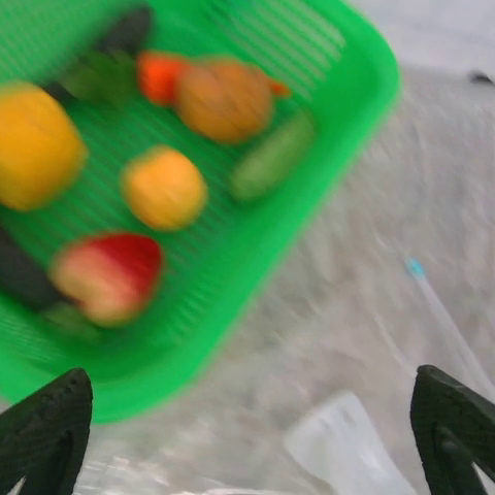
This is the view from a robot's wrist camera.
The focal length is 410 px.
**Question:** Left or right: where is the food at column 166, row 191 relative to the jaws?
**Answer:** I'm going with left.

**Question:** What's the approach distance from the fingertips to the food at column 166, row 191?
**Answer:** Looks like 19.2 cm.

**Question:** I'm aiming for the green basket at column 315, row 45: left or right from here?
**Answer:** Pretty sure it's right.

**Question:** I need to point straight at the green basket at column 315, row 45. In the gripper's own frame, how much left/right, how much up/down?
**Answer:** Go 6.0 cm to the right and 6.9 cm up.

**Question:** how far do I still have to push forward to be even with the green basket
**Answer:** About 34.0 cm.

